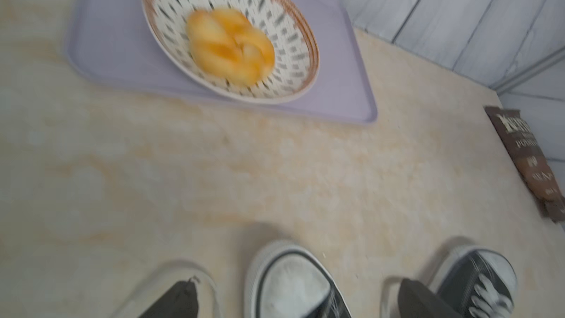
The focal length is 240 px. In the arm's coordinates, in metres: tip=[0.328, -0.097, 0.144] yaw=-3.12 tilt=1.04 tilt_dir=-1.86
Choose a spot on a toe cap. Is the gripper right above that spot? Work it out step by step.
Toe cap: pixel (292, 291)
Where the gripper would land: (218, 289)
Error right in the picture ≈ 0.053 m
Error up in the picture ≈ -0.002 m
Picture right, in the arm's axes = (cos(yaw), sin(yaw)) = (cos(-3.12), sin(-3.12)) = (-1.000, -0.022)
Picture up, in the arm's axes = (-sin(yaw), cos(yaw)) = (0.022, -1.000)
Move = error right × picture right + error up × picture up = 0.053 × (-1.000, -0.022) + (-0.002) × (0.022, -1.000) = (-0.053, 0.001) m
New position = tip + move = (0.328, -0.097) + (-0.053, 0.001) = (0.275, -0.096) m
Length of the move = √((-0.053)² + 0.001²) = 0.053 m
Lined up (within 0.02 m)? 0.053 ≥ 0.02, so no
